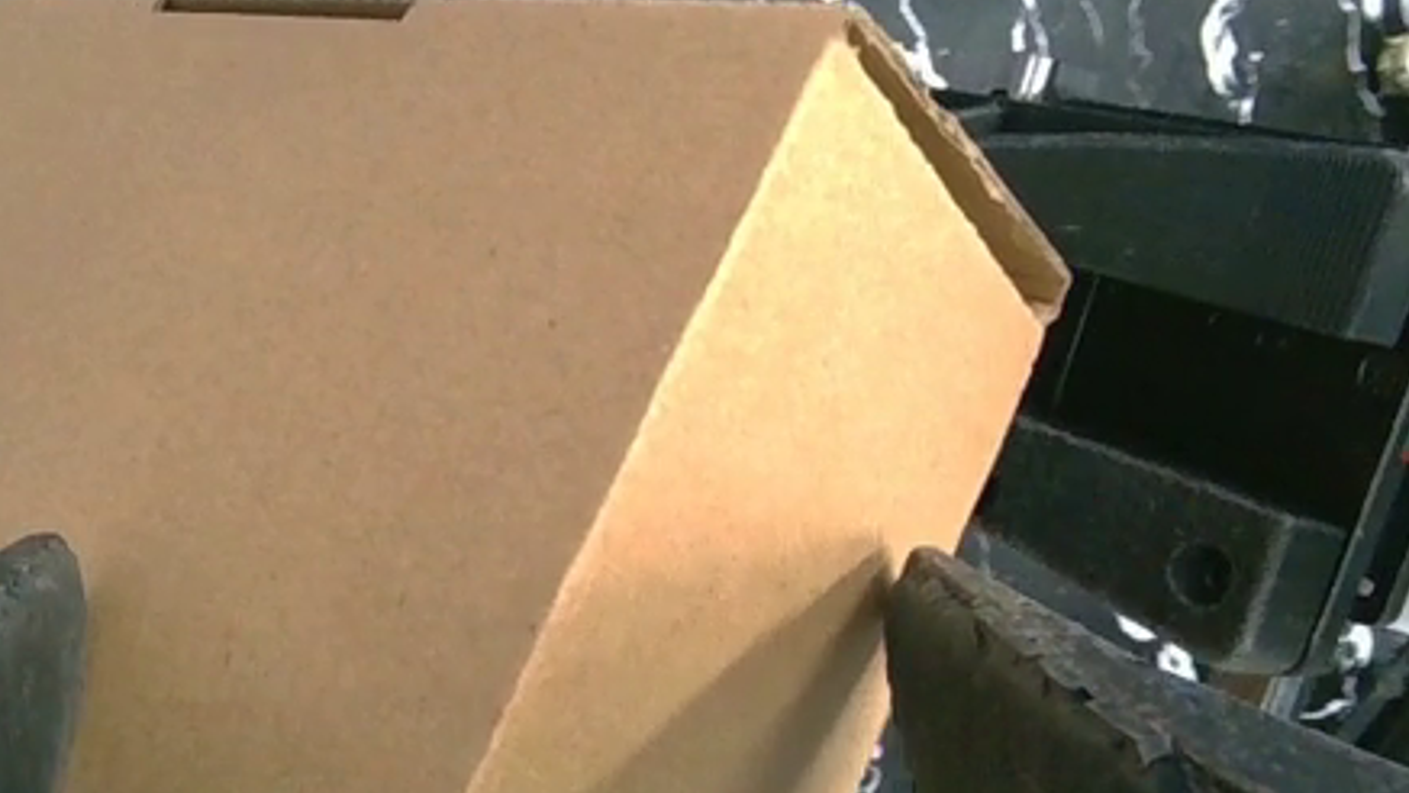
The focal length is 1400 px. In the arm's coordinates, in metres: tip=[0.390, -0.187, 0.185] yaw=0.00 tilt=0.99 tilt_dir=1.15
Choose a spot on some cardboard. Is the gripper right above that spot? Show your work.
Cardboard: at (472, 320)
Spot straight below the gripper: (477, 546)
Error right in the image ≈ -0.009 m
Error up in the image ≈ 0.024 m
Image right, in the arm's axes = (cos(yaw), sin(yaw)) = (cos(0.00), sin(0.00)) = (1.000, 0.000)
Image up, in the arm's axes = (-sin(yaw), cos(yaw)) = (0.000, 1.000)
Move = error right · image right + error up · image up = -0.009 · (1.000, 0.000) + 0.024 · (0.000, 1.000) = (-0.009, 0.024) m
Target = tip + move = (0.390, -0.187) + (-0.009, 0.024) = (0.381, -0.163) m
Length of the move = √((-0.009)² + 0.024²) = 0.026 m
Lined up (within 0.02 m)? 0.026 ≥ 0.02, so no
